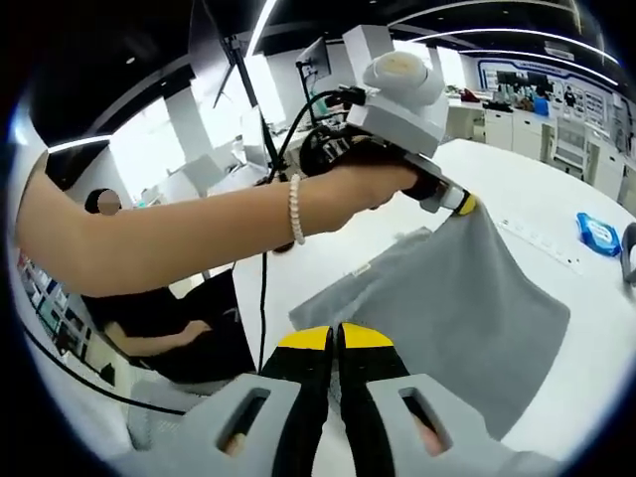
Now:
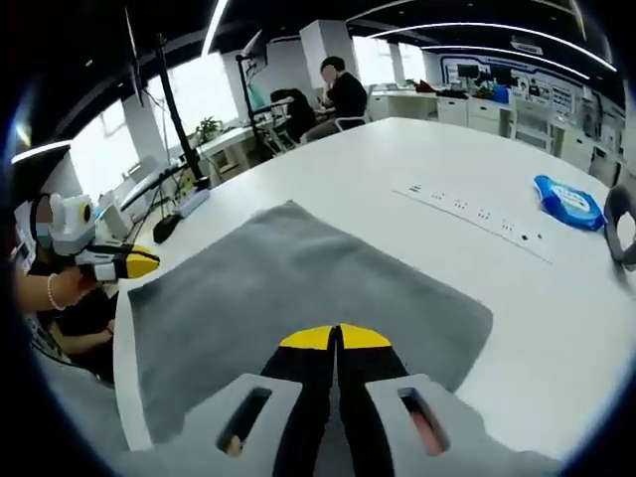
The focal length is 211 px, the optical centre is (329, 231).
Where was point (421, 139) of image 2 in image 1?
[495, 170]
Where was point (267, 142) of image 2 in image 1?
[326, 147]
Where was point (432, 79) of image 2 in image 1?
[471, 83]
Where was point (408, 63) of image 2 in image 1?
[447, 67]
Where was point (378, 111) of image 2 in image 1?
hidden
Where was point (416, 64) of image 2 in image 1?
[455, 68]
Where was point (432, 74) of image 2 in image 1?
[471, 78]
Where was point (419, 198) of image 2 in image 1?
[509, 229]
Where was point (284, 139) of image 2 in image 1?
[341, 145]
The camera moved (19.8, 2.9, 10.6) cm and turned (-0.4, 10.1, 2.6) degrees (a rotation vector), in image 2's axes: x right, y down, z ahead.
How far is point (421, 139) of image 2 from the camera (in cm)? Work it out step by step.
Same point in image 1: (495, 170)
Lens distortion: too large to triangulate
Depth by eye: about 54.2 cm
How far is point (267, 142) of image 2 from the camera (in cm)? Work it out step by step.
Same point in image 1: (326, 147)
Lens distortion: too large to triangulate
Depth by eye: about 201.2 cm
